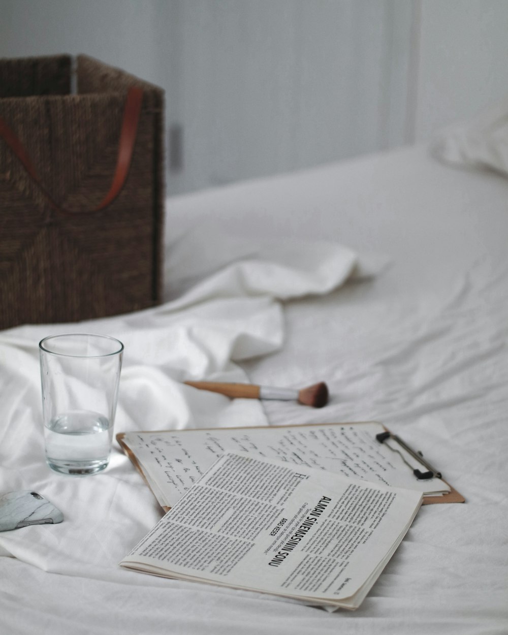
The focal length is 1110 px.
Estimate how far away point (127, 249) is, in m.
1.400
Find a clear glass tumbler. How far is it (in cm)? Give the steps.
Location: (79, 401)
Endpoints: (76, 475), (82, 333)
Size in pixels = sqrt((82 - 76)**2 + (475 - 333)**2) = 142 px
Physical size ~ 12.2 cm
Depth = focal length * physical size / size in pixels = 1110 * 12.2 / 142 = 95.4 cm
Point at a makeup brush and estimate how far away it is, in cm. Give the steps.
Location: (268, 391)
Endpoints: (186, 383), (327, 397)
Size in pixels = sqrt((327 - 186)**2 + (397 - 383)**2) = 142 px
Physical size ~ 14.1 cm
Depth = focal length * physical size / size in pixels = 1110 * 14.1 / 142 = 110.2 cm
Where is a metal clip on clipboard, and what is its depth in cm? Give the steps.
Location: (413, 454)
Endpoints: (380, 432), (441, 477)
Size in pixels = sqrt((441 - 380)**2 + (477 - 432)**2) = 76 px
Physical size ~ 6.6 cm
Depth = focal length * physical size / size in pixels = 1110 * 6.6 / 76 = 96.4 cm
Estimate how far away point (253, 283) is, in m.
1.385
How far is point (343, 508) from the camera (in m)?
0.902
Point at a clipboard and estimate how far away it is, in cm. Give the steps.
Location: (380, 439)
Endpoints: (116, 436), (462, 495)
Size in pixels = sqrt((462 - 116)**2 + (495 - 436)**2) = 351 px
Physical size ~ 30.5 cm
Depth = focal length * physical size / size in pixels = 1110 * 30.5 / 351 = 96.5 cm
